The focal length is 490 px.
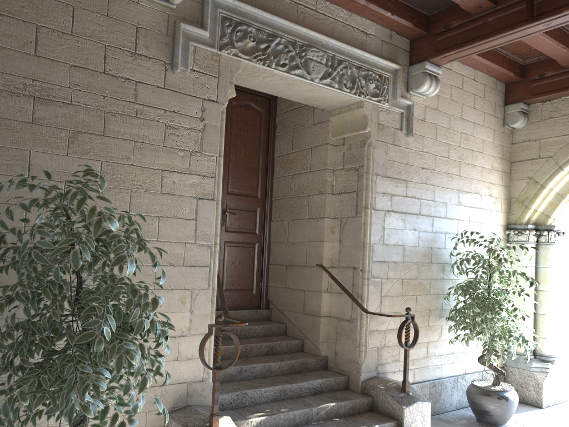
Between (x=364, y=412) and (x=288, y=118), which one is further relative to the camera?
(x=288, y=118)

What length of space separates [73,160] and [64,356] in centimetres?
116

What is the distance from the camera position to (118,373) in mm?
1770

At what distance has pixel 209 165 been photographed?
2989 mm

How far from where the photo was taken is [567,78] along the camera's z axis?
4.51m

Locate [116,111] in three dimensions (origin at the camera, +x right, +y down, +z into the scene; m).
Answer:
(-0.90, -0.67, 2.66)

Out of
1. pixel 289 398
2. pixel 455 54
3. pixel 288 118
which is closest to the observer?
pixel 289 398

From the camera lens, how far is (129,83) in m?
2.70

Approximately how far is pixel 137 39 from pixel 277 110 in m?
2.12

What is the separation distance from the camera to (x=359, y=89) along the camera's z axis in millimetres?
3722

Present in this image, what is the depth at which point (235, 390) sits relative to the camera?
10.8 ft

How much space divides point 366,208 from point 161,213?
66.0 inches

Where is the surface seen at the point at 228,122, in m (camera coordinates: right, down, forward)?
(-0.51, -1.02, 4.43)

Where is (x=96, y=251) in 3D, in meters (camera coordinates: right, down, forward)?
(-0.75, 0.06, 1.96)

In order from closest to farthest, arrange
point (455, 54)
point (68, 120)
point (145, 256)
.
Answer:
point (68, 120), point (145, 256), point (455, 54)

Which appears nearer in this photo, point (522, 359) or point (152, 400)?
point (152, 400)

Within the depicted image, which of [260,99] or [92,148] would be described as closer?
[92,148]

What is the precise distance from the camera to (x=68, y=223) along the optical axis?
72.3 inches

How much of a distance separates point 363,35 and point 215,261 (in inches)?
83.4

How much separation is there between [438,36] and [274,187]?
1.89 metres

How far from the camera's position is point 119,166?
2.67 m

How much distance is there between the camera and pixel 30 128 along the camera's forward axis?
2408mm

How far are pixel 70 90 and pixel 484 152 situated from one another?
12.4ft
